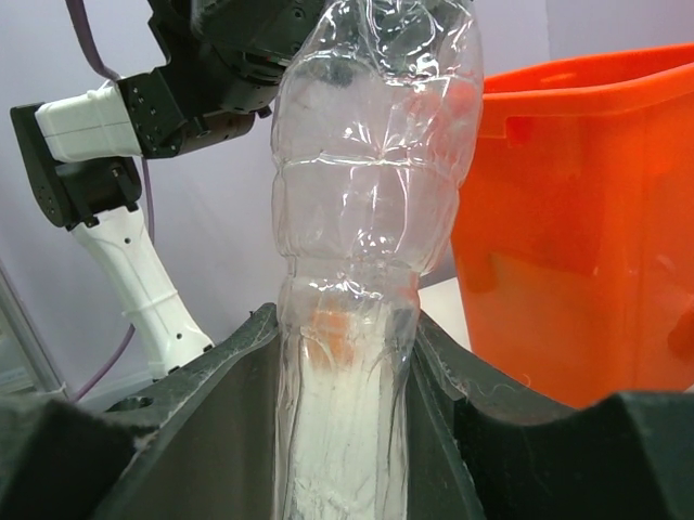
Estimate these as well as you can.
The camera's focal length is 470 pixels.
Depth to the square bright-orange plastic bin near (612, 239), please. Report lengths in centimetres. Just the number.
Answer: 41.0
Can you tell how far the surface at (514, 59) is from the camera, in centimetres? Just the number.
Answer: 88.3
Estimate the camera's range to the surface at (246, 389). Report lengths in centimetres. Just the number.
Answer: 9.0
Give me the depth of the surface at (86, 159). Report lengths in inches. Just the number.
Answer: 18.5
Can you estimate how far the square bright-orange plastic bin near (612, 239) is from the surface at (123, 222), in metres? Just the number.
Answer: 0.482
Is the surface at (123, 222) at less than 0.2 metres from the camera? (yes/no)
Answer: No.
